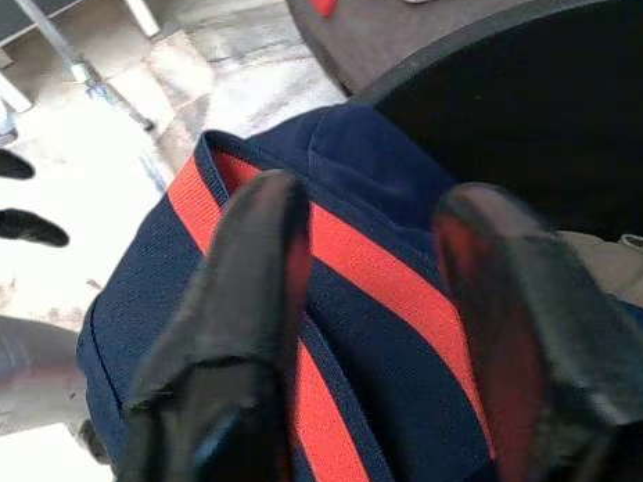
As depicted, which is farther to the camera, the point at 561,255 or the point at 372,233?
the point at 372,233

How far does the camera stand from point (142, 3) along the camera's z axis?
1279mm

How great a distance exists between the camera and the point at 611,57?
0.730ft

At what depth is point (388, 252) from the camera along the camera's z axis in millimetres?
163

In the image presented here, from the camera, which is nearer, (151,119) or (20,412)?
(20,412)

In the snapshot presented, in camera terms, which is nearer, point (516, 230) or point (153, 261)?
point (516, 230)

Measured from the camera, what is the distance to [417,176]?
0.677ft

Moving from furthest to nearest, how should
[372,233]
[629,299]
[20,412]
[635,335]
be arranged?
[20,412] → [629,299] → [372,233] → [635,335]

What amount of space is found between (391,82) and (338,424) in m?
0.132

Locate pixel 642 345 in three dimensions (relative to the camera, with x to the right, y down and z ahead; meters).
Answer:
(0.035, 0.011, 0.059)

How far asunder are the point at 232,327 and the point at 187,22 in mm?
1373

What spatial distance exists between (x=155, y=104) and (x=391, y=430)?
1176mm

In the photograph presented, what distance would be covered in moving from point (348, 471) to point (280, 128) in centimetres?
12.2

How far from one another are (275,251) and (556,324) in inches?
1.36

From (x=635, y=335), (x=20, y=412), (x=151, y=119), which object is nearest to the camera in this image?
(x=635, y=335)

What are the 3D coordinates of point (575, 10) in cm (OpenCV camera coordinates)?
(9.4, -8.5, 20.7)

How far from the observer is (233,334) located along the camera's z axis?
6.2 centimetres

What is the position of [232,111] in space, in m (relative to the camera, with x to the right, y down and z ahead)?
(-0.174, -0.253, 1.126)

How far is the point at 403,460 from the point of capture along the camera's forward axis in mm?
142

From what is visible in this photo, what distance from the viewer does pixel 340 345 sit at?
0.159 m

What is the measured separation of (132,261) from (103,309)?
0.020 metres

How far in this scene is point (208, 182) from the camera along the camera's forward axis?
0.607ft

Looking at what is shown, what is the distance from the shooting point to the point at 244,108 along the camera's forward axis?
1.119 meters
